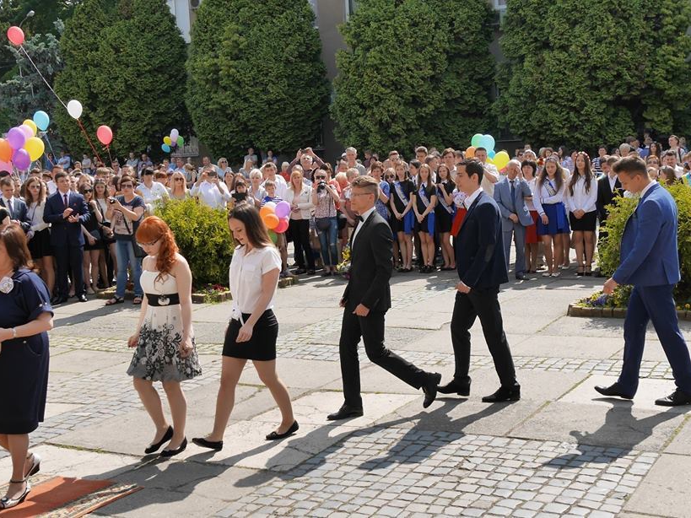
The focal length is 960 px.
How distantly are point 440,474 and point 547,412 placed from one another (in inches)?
61.6

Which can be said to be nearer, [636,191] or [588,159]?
[636,191]

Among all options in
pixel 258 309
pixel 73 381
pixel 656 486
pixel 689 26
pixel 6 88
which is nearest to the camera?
pixel 656 486

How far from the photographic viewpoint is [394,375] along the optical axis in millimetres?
8021

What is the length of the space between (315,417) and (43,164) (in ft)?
105

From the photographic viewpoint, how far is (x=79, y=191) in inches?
604

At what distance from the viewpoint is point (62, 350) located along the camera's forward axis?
1115 cm

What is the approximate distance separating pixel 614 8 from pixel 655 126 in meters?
3.36

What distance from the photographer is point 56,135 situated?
132ft

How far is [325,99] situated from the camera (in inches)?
1269

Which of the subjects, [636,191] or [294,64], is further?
[294,64]

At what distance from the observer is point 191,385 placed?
29.0 ft

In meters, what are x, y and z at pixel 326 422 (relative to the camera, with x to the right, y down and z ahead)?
(-0.14, 1.26, 7.41)

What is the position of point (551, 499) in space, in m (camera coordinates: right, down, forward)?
(1.18, 1.38, 5.50)

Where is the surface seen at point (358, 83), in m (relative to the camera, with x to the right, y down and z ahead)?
(0.41, -5.40, 29.51)

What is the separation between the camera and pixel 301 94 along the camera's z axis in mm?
31656

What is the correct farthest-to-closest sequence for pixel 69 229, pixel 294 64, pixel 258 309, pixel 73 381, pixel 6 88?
pixel 6 88
pixel 294 64
pixel 69 229
pixel 73 381
pixel 258 309

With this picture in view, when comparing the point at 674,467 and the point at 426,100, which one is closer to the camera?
the point at 674,467

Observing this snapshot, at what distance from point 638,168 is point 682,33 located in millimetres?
20221

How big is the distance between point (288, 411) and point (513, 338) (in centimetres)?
383

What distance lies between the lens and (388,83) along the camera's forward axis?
29.0 metres

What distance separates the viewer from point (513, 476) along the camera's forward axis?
234 inches

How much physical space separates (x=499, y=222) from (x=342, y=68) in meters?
23.1
